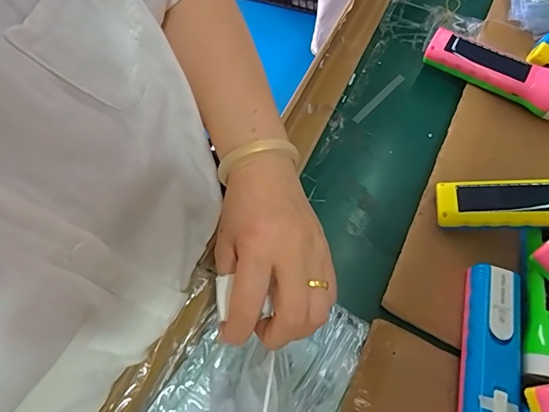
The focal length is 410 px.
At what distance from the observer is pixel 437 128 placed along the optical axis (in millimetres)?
446

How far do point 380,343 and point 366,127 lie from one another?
0.23 metres

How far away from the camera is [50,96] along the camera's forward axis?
20.9cm

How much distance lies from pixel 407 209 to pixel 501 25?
26.9 centimetres

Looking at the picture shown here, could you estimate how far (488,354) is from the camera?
33.3 centimetres

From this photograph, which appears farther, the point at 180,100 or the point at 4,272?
the point at 180,100

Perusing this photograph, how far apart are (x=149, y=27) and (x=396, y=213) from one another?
287 millimetres

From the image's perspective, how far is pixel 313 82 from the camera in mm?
482

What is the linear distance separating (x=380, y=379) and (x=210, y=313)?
0.16 m

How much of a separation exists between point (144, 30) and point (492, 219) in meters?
0.32

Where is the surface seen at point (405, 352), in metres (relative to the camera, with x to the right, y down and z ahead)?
(0.116, 0.124, 0.369)

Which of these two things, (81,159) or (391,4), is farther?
(391,4)

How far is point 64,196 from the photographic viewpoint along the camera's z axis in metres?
0.23

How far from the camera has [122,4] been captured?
24.2 cm

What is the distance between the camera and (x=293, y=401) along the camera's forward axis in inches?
14.75

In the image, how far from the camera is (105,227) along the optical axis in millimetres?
261

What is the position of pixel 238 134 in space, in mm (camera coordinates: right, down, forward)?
(-26, -57, 319)

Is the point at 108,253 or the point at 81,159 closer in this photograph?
the point at 81,159

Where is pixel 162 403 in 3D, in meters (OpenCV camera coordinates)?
(-0.088, 0.158, 0.376)

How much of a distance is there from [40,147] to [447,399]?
13.75 inches

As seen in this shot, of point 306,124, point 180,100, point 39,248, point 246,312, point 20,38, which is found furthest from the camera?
point 306,124

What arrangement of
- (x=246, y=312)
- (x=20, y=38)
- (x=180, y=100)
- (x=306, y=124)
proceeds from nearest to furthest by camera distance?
(x=20, y=38) → (x=246, y=312) → (x=180, y=100) → (x=306, y=124)

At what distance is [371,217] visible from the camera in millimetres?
423
